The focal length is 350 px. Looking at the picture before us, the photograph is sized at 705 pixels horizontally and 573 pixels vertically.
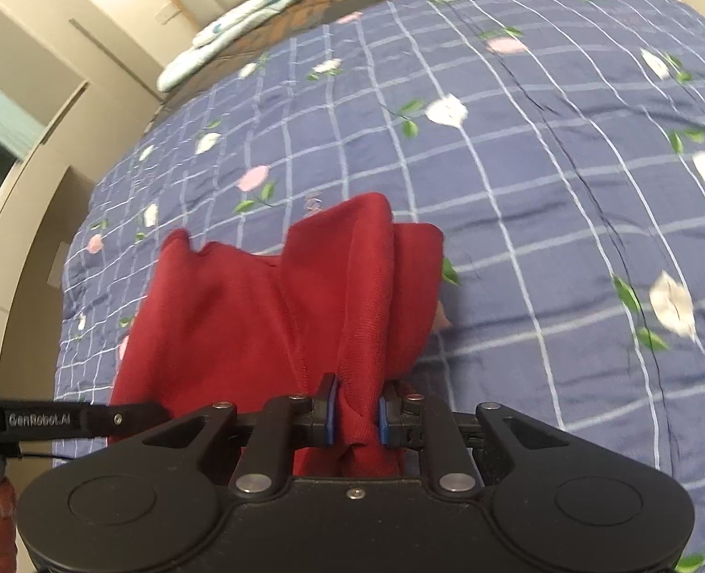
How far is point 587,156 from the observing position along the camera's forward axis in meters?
0.248

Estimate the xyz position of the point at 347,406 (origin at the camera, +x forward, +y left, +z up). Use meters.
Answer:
(0.119, 0.002, -0.043)

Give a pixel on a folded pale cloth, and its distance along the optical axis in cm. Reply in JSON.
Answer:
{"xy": [232, 31], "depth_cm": 94.4}

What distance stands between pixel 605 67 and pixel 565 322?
328 millimetres

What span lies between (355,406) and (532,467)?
72 millimetres

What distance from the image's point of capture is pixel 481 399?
0.712ft

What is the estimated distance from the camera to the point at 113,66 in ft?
4.156

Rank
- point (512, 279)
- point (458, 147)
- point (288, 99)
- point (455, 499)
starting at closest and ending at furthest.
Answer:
point (455, 499), point (512, 279), point (458, 147), point (288, 99)

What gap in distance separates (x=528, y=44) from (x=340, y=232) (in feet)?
1.280

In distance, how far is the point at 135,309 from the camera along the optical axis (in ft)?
1.521

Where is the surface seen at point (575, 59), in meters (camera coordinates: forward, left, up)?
(0.286, -0.264, 0.276)

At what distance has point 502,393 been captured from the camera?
0.212 metres

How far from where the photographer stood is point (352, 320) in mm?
135

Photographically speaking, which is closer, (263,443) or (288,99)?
(263,443)

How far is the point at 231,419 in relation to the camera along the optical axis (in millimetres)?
82

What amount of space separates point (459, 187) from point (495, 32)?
287 millimetres

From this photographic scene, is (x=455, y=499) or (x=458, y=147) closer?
(x=455, y=499)

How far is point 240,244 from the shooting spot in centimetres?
40.4
